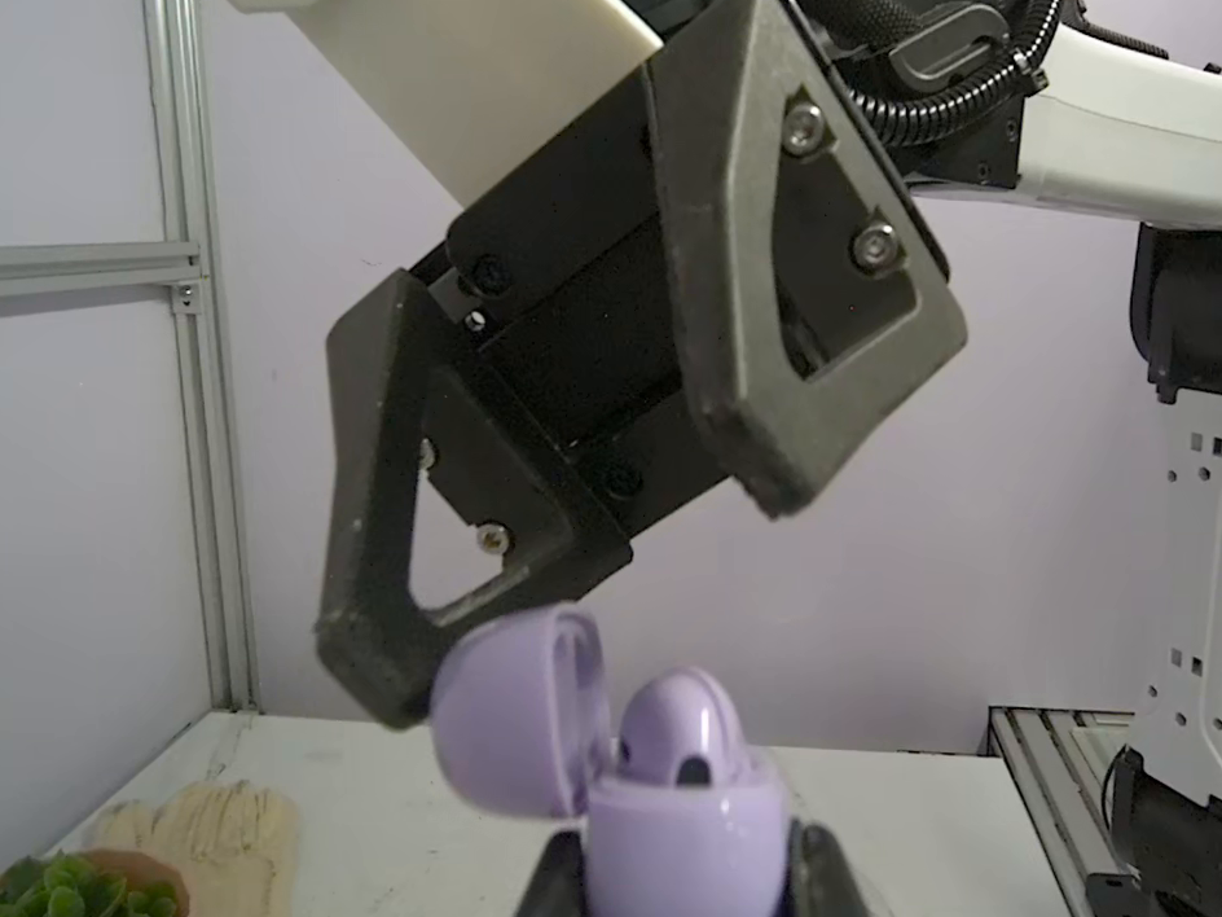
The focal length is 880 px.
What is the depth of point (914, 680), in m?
0.811
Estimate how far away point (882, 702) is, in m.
0.816
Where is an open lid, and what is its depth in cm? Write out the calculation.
Pixel: (511, 710)
Edges: (432, 733), (609, 707)
Size in pixels = sqrt((609 - 432)^2 + (733 - 707)^2) = 179 px
Physical size: about 1.9 cm
Distance = focal length * physical size / size in pixels = 880 * 1.9 / 179 = 9.3 cm
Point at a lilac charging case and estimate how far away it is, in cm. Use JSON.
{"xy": [686, 913], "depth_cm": 8.1}
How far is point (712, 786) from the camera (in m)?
0.086
